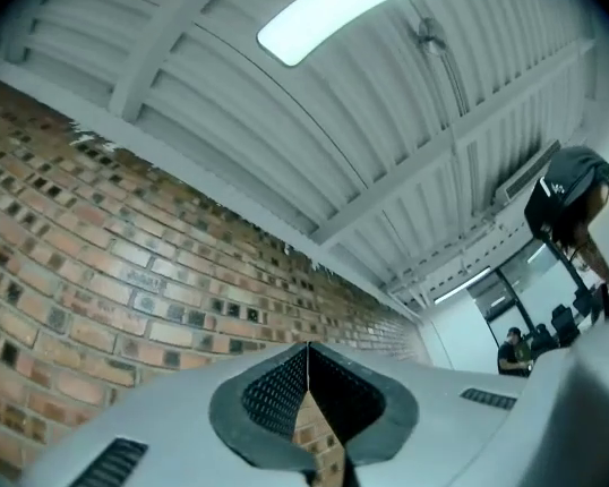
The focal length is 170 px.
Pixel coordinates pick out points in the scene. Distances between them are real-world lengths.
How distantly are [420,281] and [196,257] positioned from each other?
2.525 metres

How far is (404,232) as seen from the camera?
1.809m

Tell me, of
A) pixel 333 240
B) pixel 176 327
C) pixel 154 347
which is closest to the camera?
pixel 154 347

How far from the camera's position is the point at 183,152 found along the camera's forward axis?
93.8cm

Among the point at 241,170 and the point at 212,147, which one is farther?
the point at 241,170

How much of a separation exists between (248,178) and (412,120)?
128.3cm

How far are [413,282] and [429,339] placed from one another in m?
1.946

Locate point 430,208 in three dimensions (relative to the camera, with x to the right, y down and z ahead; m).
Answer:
(1.365, -0.400, 1.609)

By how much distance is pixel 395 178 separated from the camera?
1.222m

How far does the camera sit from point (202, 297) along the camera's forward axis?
45.6 centimetres

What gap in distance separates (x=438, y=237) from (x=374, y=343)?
1.755 meters

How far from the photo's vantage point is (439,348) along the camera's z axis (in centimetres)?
252.6

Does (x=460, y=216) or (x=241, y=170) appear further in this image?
(x=460, y=216)

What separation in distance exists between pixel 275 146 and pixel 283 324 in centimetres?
105.7

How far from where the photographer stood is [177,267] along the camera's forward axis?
0.447 metres

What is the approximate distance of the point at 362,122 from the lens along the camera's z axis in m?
1.007

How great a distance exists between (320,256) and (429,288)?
3.291 metres

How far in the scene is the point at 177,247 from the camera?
483mm

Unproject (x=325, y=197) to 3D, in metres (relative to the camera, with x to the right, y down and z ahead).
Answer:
(0.173, -0.383, 1.400)

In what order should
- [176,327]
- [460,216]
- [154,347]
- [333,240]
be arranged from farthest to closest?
[460,216]
[333,240]
[176,327]
[154,347]

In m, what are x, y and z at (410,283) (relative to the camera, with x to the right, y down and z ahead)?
(1.463, 0.533, 2.089)

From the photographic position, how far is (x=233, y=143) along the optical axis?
3.233 ft

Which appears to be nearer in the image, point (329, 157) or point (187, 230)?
point (187, 230)
